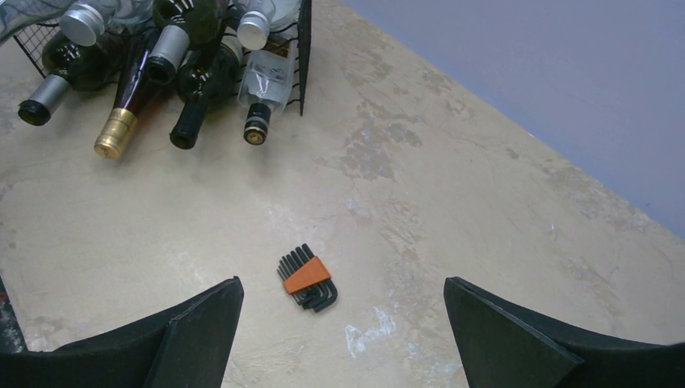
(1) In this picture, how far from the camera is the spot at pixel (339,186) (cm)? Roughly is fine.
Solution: around 48 cm
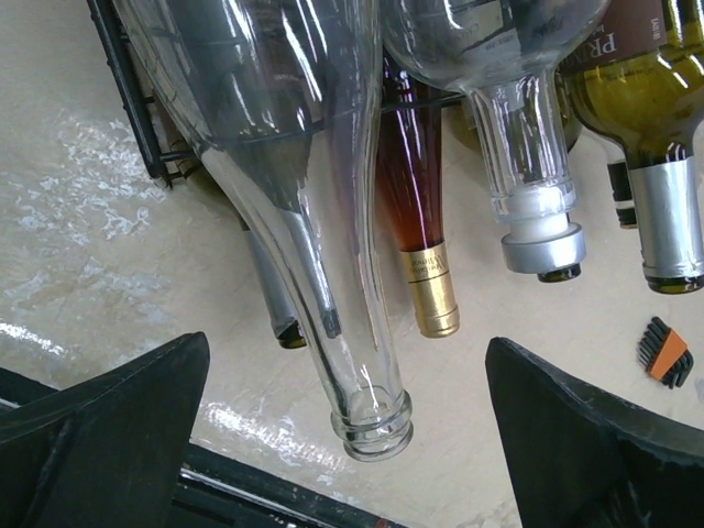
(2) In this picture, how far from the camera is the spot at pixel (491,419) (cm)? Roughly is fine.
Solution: around 39 cm
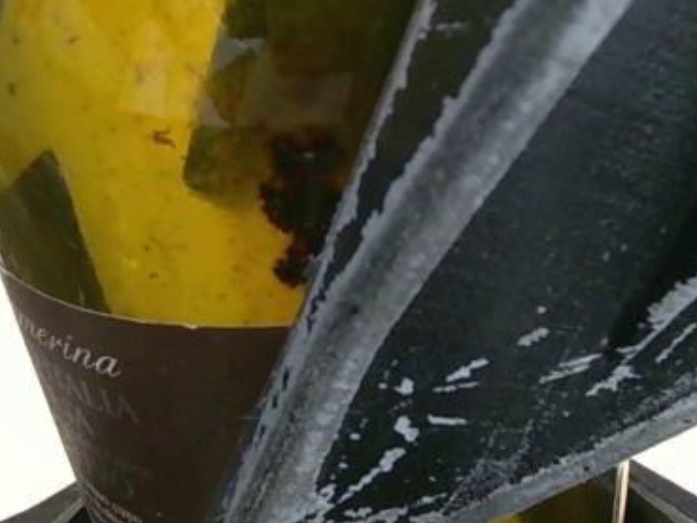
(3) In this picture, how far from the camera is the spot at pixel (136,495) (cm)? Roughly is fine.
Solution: around 8 cm
